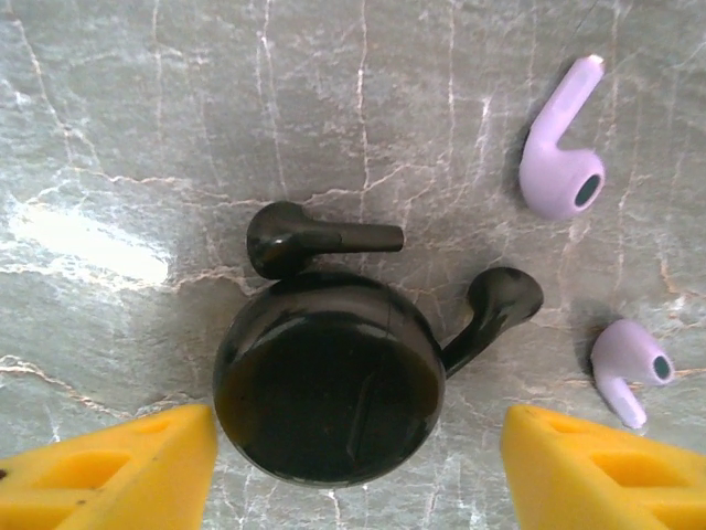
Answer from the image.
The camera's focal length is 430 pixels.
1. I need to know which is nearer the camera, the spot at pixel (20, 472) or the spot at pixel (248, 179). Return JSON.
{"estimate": "spot at pixel (20, 472)"}
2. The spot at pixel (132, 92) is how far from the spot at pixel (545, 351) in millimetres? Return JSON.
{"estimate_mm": 110}
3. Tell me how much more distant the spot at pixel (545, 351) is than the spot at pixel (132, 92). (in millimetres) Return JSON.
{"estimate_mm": 24}
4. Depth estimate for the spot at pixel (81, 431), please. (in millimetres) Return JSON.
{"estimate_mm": 105}
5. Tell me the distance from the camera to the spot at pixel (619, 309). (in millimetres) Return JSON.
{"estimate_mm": 106}
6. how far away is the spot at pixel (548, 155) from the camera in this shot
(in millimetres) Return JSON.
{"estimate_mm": 86}
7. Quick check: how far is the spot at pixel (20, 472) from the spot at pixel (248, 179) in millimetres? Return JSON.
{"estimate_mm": 62}
